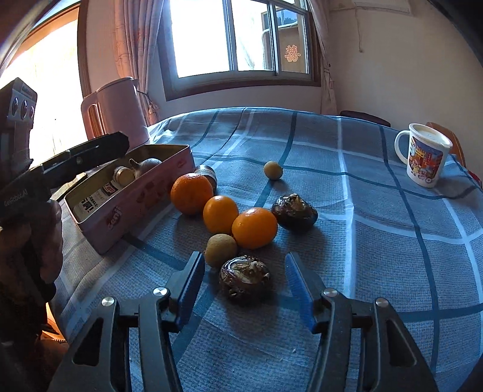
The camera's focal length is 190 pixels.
Query: Give me the depth of the dark wrinkled fruit @ (294, 214). (in inches) Roughly is fine.
Result: 6
Query: Distance from the pink kettle @ (113, 109) to the dark wrinkled fruit @ (294, 214) (inches)? Roughly is fine.
Result: 21
Query: Compare the depth of the small tan fruit @ (272, 169) and the pink kettle; which is closer to the camera?
Result: small tan fruit
